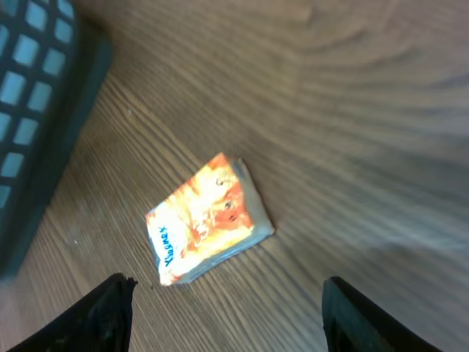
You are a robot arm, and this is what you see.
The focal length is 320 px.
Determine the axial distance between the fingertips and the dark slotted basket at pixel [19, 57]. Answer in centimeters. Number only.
20.3
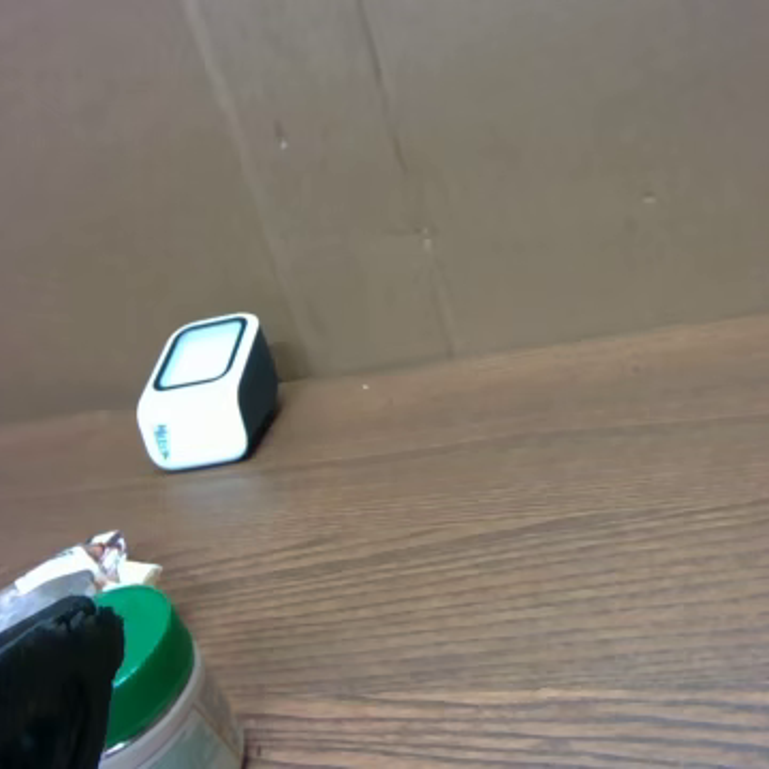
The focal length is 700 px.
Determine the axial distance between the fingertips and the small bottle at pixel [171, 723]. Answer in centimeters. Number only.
10.7
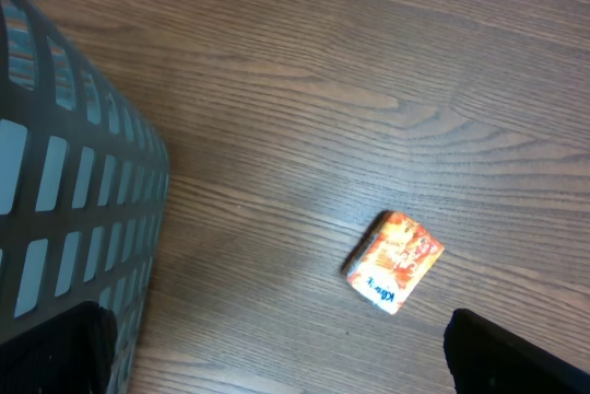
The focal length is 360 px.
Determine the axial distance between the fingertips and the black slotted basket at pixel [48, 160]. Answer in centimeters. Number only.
4.2
